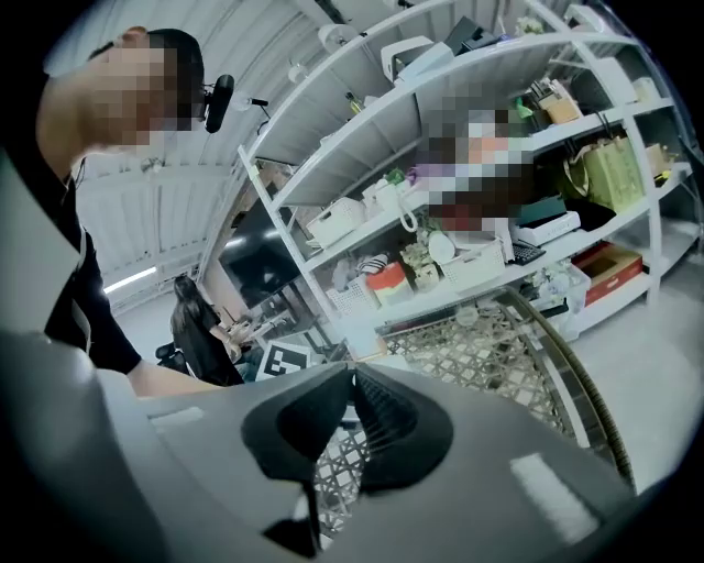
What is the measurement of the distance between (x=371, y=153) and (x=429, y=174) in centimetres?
49.2

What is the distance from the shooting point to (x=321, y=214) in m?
0.718

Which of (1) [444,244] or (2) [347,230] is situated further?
(2) [347,230]

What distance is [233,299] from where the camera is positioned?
2.928 meters

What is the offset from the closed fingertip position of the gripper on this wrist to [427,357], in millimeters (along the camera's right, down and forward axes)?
(188, 131, 253)

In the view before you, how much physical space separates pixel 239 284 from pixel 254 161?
48.68 inches

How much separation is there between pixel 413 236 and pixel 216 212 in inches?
126.40

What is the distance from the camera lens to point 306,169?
700 millimetres

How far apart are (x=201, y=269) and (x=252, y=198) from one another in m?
2.736

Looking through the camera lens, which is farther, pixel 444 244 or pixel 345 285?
pixel 345 285

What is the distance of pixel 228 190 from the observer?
1.699 m

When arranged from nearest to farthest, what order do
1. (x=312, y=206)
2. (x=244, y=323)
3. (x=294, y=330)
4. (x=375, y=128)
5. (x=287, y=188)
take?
1. (x=375, y=128)
2. (x=287, y=188)
3. (x=312, y=206)
4. (x=294, y=330)
5. (x=244, y=323)

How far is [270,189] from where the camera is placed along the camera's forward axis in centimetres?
100.9

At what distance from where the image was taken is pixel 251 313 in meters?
2.759

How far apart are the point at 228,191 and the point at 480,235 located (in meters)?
2.586

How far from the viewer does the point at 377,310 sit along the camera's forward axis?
0.876 metres

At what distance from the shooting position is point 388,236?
4.199 ft

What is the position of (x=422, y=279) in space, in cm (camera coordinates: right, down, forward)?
(33.9, -0.7, 76.0)

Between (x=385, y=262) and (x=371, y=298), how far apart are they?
0.718ft

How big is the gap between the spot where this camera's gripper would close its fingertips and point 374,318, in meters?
0.778

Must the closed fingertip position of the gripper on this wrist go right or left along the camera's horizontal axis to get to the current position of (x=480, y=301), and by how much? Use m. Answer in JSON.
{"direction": "right", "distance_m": 0.376}

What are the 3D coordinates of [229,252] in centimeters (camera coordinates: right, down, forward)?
(-123.7, -29.4, 144.8)

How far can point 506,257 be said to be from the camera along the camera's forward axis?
48.7cm

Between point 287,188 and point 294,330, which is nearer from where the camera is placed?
point 287,188

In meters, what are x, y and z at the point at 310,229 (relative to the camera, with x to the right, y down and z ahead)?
(-0.199, -0.252, 0.772)

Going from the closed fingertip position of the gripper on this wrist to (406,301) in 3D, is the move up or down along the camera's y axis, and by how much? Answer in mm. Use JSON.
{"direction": "down", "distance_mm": 45}

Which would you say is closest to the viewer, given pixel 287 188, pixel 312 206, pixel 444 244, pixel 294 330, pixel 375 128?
pixel 444 244
